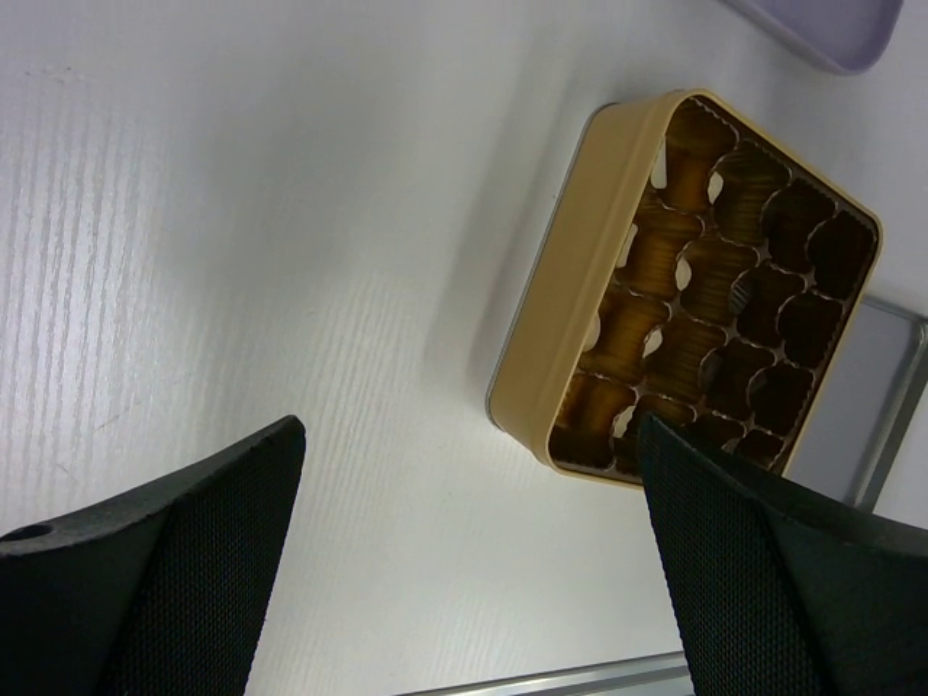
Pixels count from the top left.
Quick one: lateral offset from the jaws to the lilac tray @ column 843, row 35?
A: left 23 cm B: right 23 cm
B

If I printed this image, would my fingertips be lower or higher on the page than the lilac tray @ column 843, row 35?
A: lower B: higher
A

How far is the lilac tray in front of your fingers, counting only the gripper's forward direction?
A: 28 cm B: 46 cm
A

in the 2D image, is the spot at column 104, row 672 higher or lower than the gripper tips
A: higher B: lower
B

